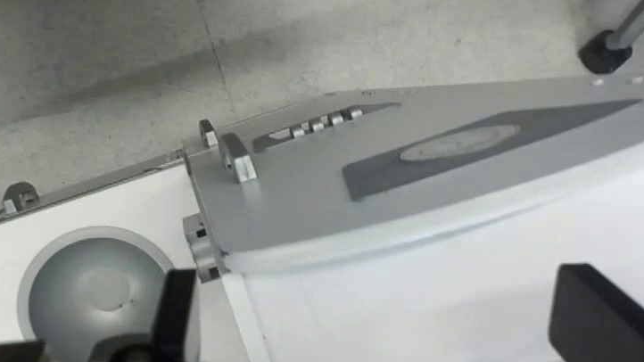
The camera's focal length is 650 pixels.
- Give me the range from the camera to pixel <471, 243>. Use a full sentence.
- Pixel <471, 243> appears at a camera distance of 266 mm.
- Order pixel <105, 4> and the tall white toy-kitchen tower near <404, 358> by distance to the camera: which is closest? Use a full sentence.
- Of pixel <105, 4> and the tall white toy-kitchen tower near <404, 358>, the lower depth value goes to the tall white toy-kitchen tower near <404, 358>.
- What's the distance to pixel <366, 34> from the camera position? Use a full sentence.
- From the viewpoint of this photo, pixel <366, 34> is 1136 mm away.
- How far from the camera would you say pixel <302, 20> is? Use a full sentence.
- The estimated depth of pixel <302, 20> from the camera is 1110 mm.
